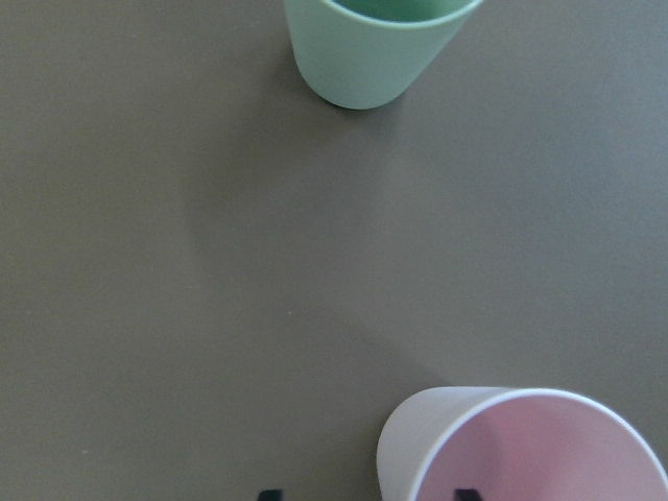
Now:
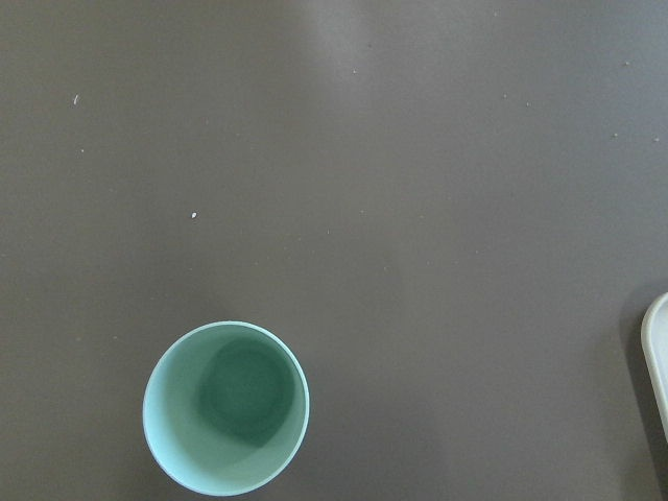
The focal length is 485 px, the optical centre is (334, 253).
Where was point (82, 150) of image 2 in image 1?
out of view
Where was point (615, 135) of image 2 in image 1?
out of view
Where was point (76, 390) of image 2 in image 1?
[127, 51]
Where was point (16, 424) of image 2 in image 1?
[44, 90]
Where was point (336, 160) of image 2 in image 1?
out of view
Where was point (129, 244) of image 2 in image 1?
out of view
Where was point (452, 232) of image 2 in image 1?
out of view
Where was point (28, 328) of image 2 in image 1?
out of view
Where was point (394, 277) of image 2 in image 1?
out of view
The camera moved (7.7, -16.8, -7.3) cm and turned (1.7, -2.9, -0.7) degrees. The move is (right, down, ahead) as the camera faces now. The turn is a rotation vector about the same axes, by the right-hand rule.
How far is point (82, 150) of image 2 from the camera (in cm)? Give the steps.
Same point in image 1: out of view, so can't triangulate
Depth ≈ 32.1 cm
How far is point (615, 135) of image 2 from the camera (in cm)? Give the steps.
Same point in image 1: out of view, so can't triangulate
Depth ≈ 35.1 cm
